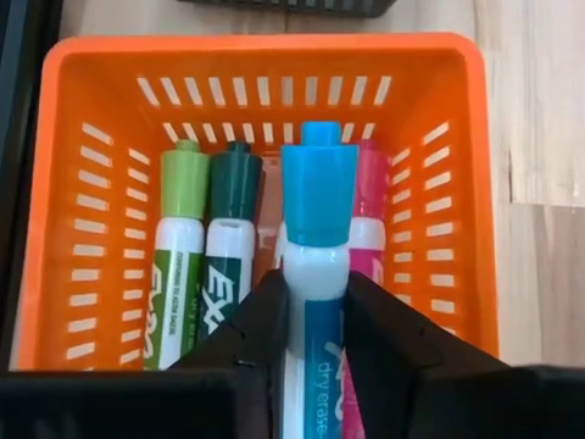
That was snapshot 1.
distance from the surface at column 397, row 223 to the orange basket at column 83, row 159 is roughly 10.2cm
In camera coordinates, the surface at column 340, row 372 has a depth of 9.4cm.
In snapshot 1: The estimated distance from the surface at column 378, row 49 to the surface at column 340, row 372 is 8.1cm.
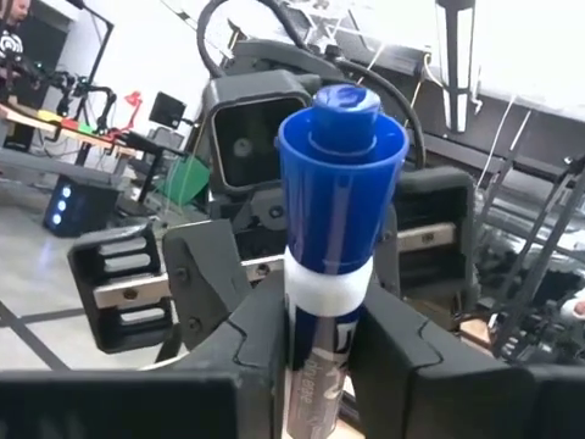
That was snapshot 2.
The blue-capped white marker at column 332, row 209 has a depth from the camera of 6.3cm.
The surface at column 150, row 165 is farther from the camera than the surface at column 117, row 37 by 71.8cm.
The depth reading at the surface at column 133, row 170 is 479.0cm.
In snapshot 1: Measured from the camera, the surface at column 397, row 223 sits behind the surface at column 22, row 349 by 4.2cm.
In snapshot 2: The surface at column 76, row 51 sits 373.7cm from the camera.
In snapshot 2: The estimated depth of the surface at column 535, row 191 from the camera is 401.0cm.
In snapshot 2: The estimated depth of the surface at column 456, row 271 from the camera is 20.3cm.
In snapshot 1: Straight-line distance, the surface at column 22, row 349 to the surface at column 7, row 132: 8.9cm.
